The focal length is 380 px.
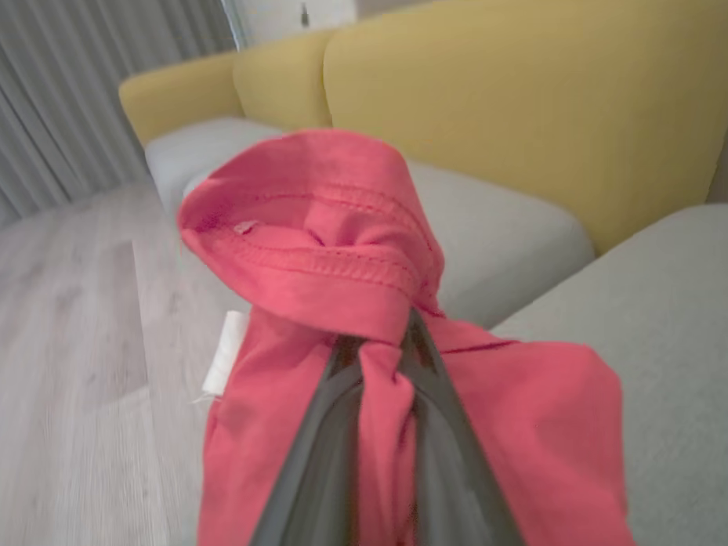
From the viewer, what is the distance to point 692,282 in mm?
383

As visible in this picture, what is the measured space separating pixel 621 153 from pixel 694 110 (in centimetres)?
12.6

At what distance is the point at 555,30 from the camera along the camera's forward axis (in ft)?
1.989

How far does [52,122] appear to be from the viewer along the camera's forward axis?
2.597 metres

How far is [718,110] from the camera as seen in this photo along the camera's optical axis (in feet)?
1.957

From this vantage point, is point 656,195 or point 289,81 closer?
point 656,195

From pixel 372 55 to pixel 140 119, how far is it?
172.8 centimetres

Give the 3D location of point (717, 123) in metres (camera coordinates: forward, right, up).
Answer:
(0.614, 0.605, 0.259)

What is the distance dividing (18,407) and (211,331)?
1.743ft

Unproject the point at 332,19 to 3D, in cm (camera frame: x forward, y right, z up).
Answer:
(170.7, -13.6, 111.1)

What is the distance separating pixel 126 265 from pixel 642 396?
183.1cm

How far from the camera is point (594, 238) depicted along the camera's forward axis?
26.44 inches

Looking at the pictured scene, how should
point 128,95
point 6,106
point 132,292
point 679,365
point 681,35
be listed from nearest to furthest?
point 679,365 < point 681,35 < point 132,292 < point 128,95 < point 6,106

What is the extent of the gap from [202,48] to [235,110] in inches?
38.23

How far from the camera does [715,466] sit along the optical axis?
0.740 ft

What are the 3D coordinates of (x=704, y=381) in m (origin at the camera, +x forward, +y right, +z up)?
(0.280, 0.271, -0.086)

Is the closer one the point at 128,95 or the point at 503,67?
the point at 503,67

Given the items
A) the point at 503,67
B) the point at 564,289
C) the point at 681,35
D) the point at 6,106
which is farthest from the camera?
the point at 6,106

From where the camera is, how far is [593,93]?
1.903 feet

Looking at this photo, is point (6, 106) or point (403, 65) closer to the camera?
point (403, 65)

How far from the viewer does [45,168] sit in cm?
265.7

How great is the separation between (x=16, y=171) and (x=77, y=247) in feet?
4.005

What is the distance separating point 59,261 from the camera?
6.067 ft
